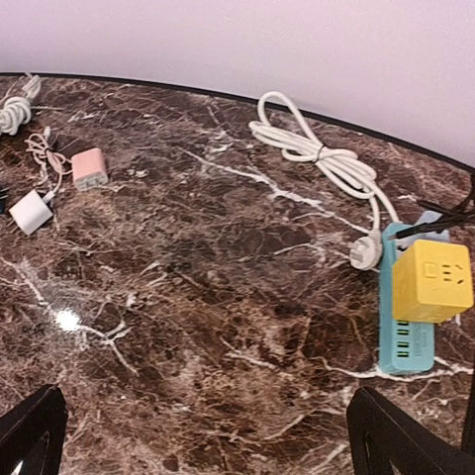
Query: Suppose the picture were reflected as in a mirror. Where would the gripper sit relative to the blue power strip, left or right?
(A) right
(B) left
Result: A
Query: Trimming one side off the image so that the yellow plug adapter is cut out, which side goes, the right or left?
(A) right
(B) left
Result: A
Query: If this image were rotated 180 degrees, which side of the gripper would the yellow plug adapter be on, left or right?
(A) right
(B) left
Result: B
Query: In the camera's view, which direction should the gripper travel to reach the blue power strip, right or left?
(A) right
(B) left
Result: A
